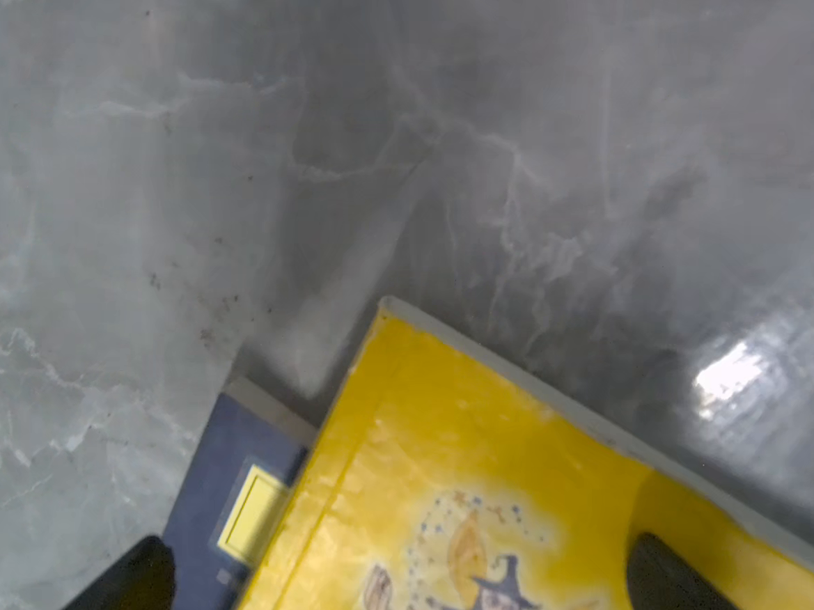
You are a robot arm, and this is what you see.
Suppose the lens faces south horizontally: is the navy book located at [241, 474] more to the east or west of the image centre?
a: east
b: west
Answer:
a: east
Claim one: the navy book located at [241, 474] sits left of the yellow book located at [436, 599]. Claim two: the navy book located at [241, 474] sits right of the yellow book located at [436, 599]. Which claim is false, the first claim or the second claim?
a: the first claim
b: the second claim
Answer:
b: the second claim
